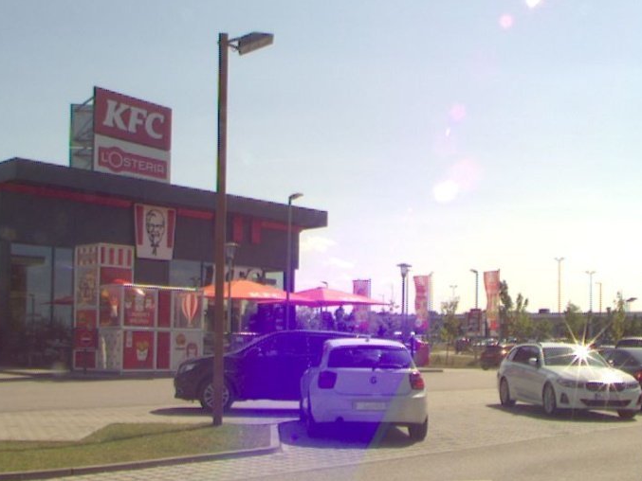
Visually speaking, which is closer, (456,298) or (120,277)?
(120,277)

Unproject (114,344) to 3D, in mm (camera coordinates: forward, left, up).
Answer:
(27167, 6027, -2929)

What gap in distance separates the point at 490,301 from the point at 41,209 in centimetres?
3944

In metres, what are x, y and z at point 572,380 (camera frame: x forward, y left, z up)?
(17.99, -4.92, -2.64)

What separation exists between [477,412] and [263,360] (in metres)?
4.68

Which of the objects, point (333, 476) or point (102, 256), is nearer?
point (333, 476)

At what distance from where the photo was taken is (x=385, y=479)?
31.8 feet

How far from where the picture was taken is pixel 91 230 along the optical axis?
1342 inches

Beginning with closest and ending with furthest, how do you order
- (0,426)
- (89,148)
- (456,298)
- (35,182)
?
(0,426)
(35,182)
(456,298)
(89,148)

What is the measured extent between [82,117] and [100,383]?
5694 cm

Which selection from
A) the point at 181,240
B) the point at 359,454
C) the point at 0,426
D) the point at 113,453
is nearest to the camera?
the point at 113,453

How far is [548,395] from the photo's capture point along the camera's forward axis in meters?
18.4

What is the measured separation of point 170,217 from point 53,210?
4.99 m

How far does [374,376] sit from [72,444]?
13.7 feet

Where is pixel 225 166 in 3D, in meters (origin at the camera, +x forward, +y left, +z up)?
(14.57, 1.48, 1.09)

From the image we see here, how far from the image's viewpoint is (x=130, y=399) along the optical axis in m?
20.7

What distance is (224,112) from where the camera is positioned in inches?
577

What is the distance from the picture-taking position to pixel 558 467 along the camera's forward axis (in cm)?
1104

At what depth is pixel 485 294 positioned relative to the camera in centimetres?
6554

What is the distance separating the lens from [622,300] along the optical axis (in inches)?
2197

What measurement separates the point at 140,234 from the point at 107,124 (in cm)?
3998

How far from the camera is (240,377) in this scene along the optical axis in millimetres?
18014

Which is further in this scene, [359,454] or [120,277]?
[120,277]
